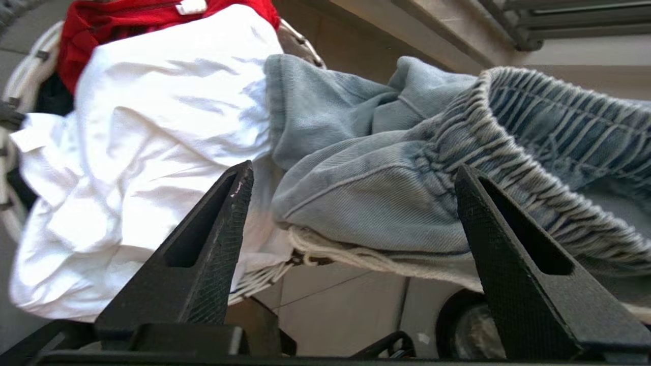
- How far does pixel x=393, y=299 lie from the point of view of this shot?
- The camera is separated from pixel x=393, y=299 by 1.59m.
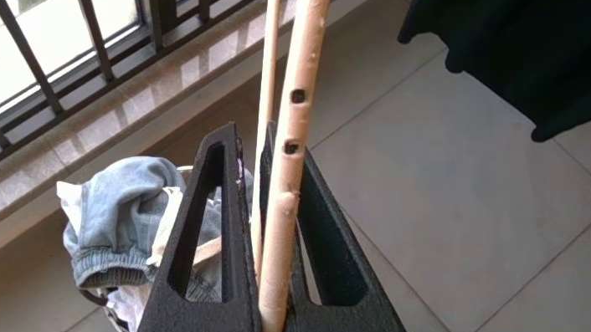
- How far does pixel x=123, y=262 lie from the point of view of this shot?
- The camera is separated from pixel x=123, y=262 by 0.88m.
